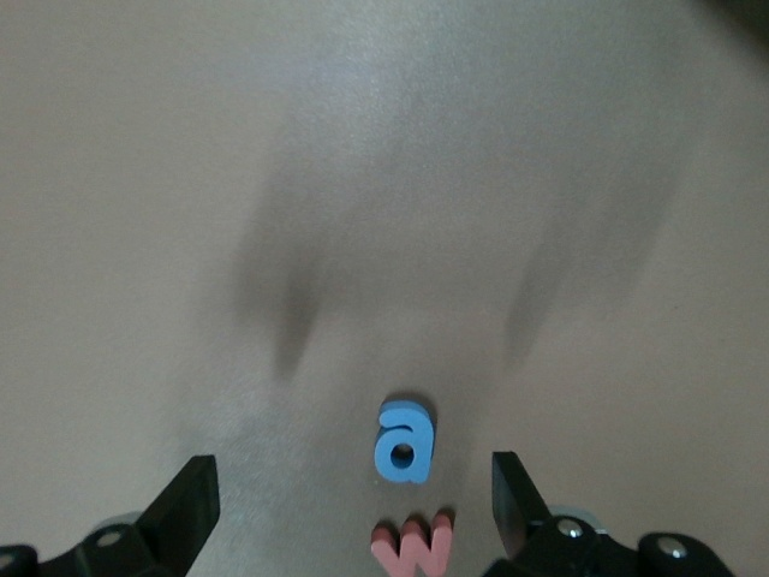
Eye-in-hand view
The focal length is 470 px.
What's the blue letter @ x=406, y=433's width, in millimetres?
24
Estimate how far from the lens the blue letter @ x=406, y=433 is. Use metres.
0.192
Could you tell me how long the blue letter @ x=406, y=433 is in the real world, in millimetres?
36
